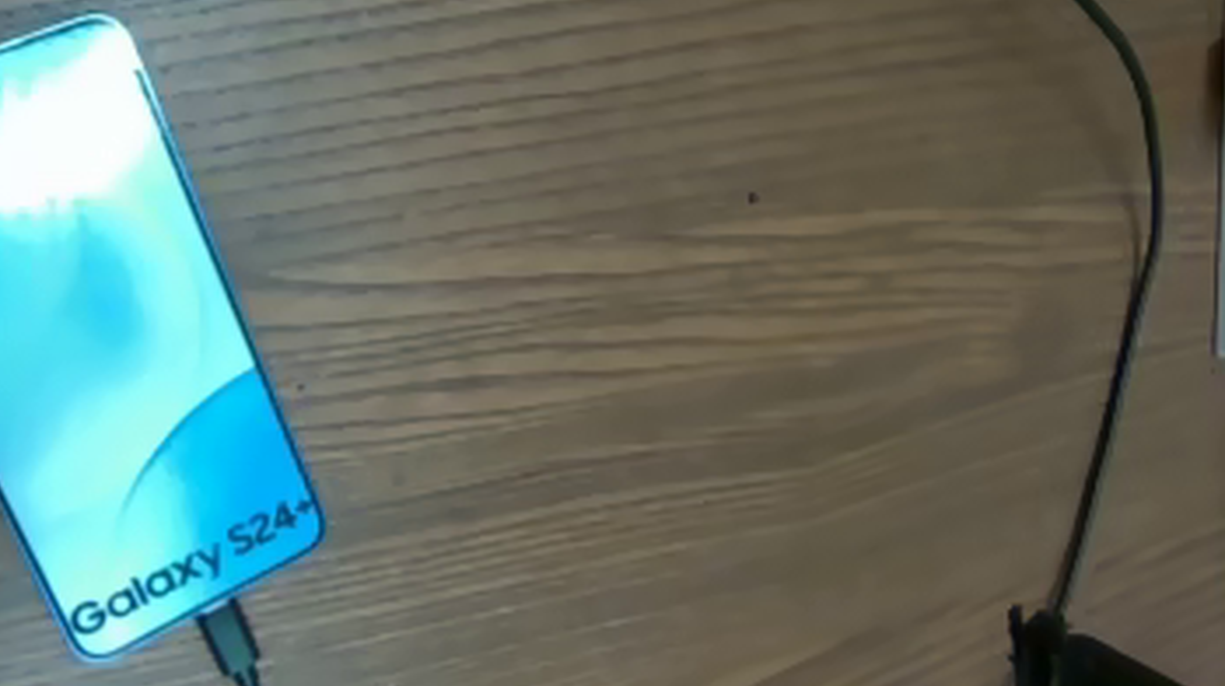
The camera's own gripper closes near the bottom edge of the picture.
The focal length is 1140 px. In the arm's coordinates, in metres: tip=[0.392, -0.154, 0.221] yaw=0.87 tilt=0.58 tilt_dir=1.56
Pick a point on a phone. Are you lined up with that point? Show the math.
Phone: at (8, 169)
Going straight down, the gripper lands at: (87, 329)
Gap right in the image ≈ -0.018 m
Gap up in the image ≈ 0.041 m
Image right, in the arm's axes = (cos(yaw), sin(yaw)) = (cos(0.87), sin(0.87)) = (0.645, 0.764)
Image up, in the arm's axes = (-sin(yaw), cos(yaw)) = (-0.764, 0.645)
Move = gap right * image right + gap up * image up = -0.018 * (0.645, 0.764) + 0.041 * (-0.764, 0.645) = (-0.043, 0.013) m
Target = tip + move = (0.392, -0.154) + (-0.043, 0.013) = (0.349, -0.141) m
Distance to move = sqrt((-0.043)^2 + 0.013^2) = 0.045 m
Lined up (within 0.02 m)? 0.045 >= 0.02, so no
